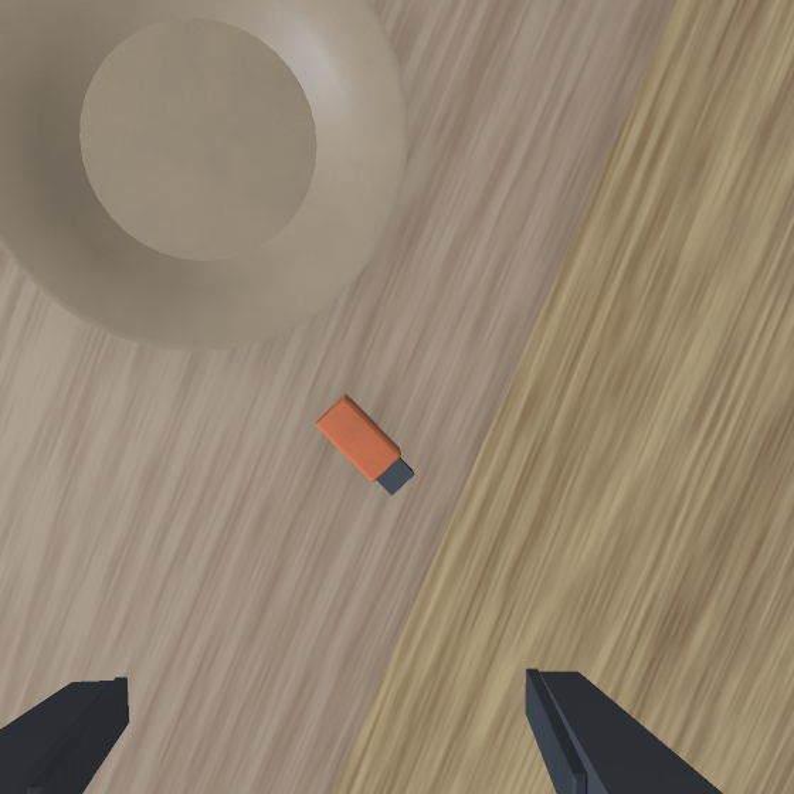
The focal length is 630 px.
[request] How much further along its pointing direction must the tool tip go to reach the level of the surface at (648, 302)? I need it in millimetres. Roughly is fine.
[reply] Approx. 174 mm.
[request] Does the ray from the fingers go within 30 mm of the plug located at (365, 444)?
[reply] Yes.
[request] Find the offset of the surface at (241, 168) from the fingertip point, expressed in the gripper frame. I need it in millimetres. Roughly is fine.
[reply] 47 mm to the left, 132 mm up and 160 mm forward.
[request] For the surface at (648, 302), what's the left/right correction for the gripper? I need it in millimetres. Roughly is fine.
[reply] 129 mm to the right.
